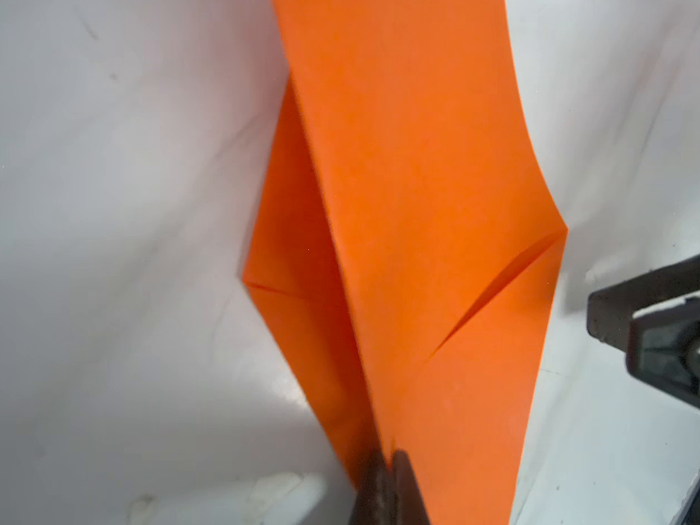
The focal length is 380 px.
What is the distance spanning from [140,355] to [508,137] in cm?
10.7

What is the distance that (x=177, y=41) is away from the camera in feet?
0.222

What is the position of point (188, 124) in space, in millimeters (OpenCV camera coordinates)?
(-28, -23, 70)

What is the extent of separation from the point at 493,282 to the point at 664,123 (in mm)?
148

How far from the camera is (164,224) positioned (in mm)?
69

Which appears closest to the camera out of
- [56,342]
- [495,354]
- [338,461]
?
[56,342]

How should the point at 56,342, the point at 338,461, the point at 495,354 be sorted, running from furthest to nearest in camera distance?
the point at 495,354
the point at 338,461
the point at 56,342

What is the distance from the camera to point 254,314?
0.259 ft

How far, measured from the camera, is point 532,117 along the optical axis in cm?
11.7

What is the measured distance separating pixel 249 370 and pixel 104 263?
3.2cm

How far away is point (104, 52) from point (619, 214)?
0.181 metres

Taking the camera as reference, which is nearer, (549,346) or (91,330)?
(91,330)

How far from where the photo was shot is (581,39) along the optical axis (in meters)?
0.130

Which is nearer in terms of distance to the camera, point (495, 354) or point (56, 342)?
point (56, 342)

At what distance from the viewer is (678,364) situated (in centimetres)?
9.2

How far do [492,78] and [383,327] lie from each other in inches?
2.89

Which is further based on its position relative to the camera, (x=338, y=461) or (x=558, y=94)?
(x=558, y=94)

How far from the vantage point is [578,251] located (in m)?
0.139

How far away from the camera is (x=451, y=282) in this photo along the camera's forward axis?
10.3 cm

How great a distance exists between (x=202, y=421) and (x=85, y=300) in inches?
1.15

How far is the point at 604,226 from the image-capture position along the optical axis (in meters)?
0.148

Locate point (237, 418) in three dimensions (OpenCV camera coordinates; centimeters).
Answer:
(-2.2, 3.0, 7.9)

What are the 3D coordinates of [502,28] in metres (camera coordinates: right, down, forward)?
(0.045, -0.064, 0.106)
